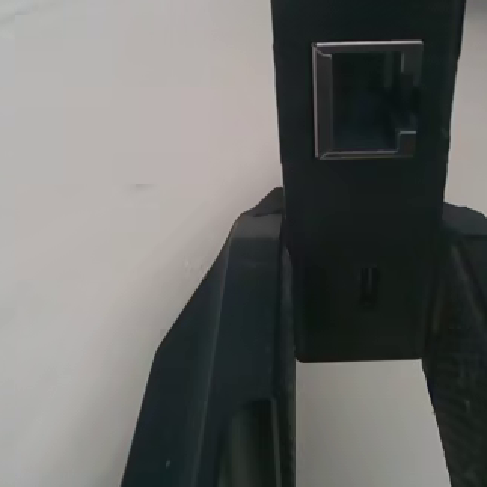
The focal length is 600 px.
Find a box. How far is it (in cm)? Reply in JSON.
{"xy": [370, 98], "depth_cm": 7.1}
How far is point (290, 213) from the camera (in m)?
0.077
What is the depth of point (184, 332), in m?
0.067
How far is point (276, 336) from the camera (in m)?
0.064
